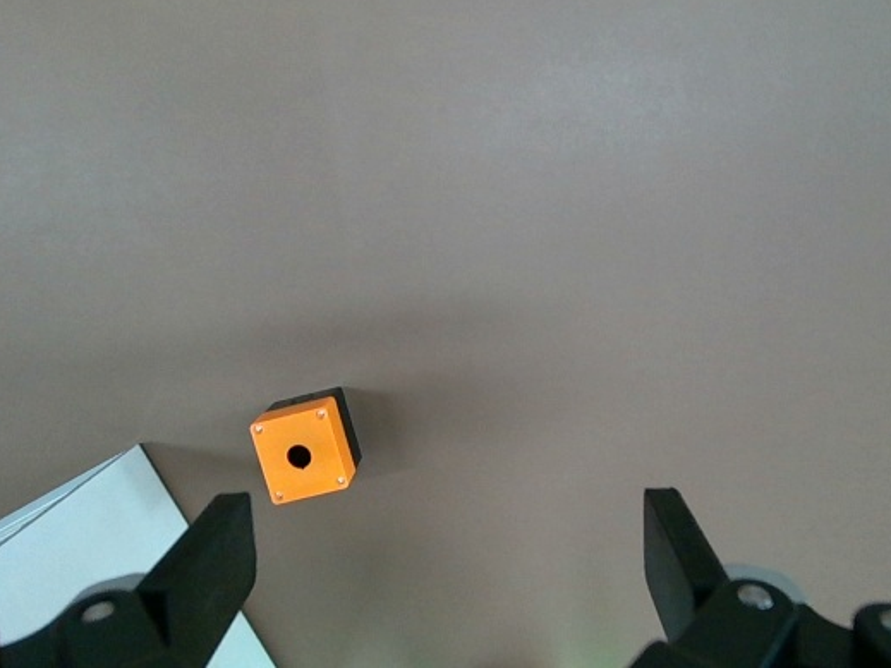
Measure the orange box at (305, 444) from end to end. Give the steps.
Real size: about 8.9 cm
Endpoints: (294, 399), (319, 496)
Size in the image = sqrt((319 - 294)^2 + (496 - 399)^2) = 100 px
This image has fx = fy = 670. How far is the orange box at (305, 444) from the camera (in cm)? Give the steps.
Depth = focal length * real size / size in the image = 670 * 8.9 / 100 = 59.6 cm
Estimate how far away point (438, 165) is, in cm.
62.3
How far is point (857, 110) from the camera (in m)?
0.613
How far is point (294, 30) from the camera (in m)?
0.609
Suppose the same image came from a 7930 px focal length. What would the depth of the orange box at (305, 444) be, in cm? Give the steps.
Depth = focal length * real size / size in the image = 7930 * 8.9 / 100 = 705.8 cm
